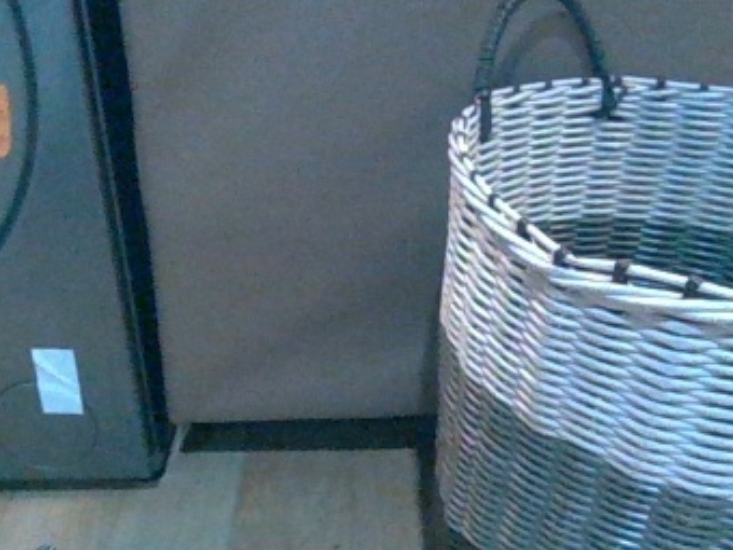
[INFO] the surface at (104, 456) distance from viewpoint: 86.8cm
[INFO] farther target (the surface at (240, 454), the surface at (54, 106)): The surface at (240, 454)
[INFO] deeper object, the surface at (516, 180) vs the surface at (548, 531): The surface at (516, 180)
[INFO] lens-to-surface at (93, 83) distance: 73.0cm
